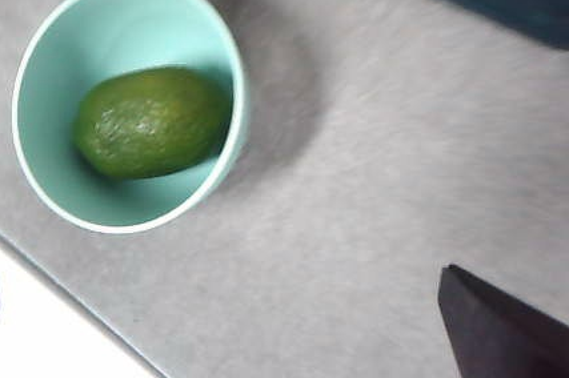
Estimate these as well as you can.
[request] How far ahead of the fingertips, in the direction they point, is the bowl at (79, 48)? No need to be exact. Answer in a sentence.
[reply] The remaining forward travel before the fingers are even with the bowl at (79, 48) is 21 centimetres.
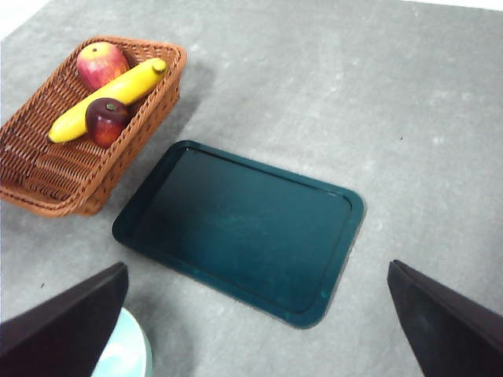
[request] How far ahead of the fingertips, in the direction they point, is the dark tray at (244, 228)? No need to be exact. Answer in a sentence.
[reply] The remaining forward travel before the fingers are even with the dark tray at (244, 228) is 26 centimetres.
